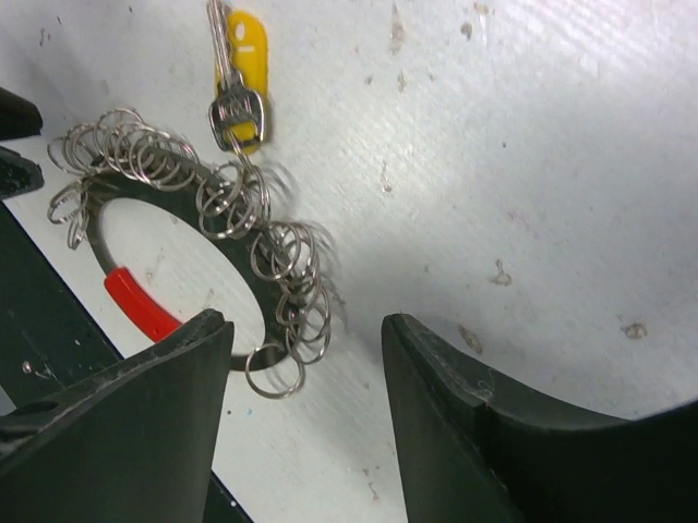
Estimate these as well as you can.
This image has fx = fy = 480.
> How far is the point at (307,409) from me, looking through this camera?
1. 28.4 cm 2. 19.7 cm
2
> 8 cm — is the point at (269,318) closer than that to the camera?
1. No 2. Yes
1
> Which is nearer to us in this shot, the point at (476,63) or the point at (563,476)?
1. the point at (563,476) 2. the point at (476,63)
1
> Find the distance between the point at (307,409) and the point at (156,360).
1. 11.3 cm 2. 7.1 cm
1
> For the point at (156,360) and the point at (457,243), whose distance to the camera is larger?
1. the point at (156,360) 2. the point at (457,243)
2
